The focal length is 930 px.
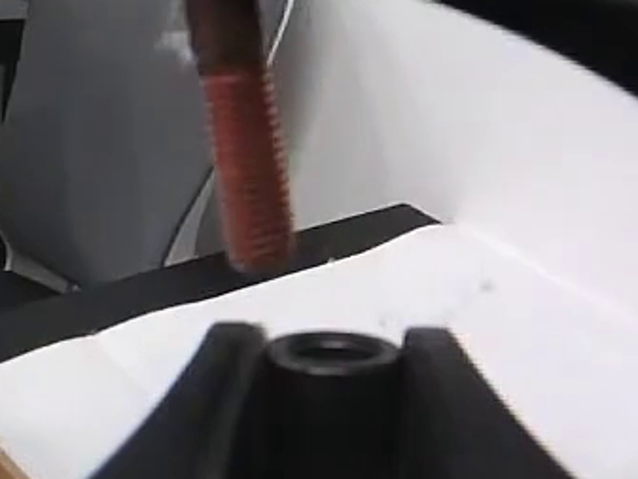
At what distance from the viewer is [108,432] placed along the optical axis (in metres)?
0.561

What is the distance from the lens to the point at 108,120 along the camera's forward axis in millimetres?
1076

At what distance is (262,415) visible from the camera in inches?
4.21

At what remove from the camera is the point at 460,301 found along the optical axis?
0.748 metres

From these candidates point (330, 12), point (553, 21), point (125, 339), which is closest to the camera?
point (553, 21)

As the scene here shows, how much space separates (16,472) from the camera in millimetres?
466

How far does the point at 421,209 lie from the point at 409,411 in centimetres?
81.3

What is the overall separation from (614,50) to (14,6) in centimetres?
144.9

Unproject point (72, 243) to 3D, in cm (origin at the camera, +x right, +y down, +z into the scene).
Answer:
(-29.1, 0.4, 111.6)

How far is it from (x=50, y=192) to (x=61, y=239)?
64mm

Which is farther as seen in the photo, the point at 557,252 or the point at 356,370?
the point at 557,252

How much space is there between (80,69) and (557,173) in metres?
0.614

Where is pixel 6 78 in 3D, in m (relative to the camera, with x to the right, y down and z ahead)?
(-0.476, -0.245, 1.412)

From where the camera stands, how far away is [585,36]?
92 mm

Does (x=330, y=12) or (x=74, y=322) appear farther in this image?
(x=330, y=12)

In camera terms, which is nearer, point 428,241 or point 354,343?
point 354,343

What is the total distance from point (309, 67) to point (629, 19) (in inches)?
35.67

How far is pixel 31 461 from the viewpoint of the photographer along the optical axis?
1.746ft

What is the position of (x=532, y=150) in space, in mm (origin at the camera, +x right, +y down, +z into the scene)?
(184, -76, 798)

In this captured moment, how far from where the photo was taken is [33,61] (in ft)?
3.930

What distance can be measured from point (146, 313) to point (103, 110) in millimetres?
469

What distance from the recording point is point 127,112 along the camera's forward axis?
1.050 m

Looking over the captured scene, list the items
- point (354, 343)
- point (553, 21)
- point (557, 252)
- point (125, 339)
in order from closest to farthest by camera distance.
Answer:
point (553, 21) → point (354, 343) → point (125, 339) → point (557, 252)
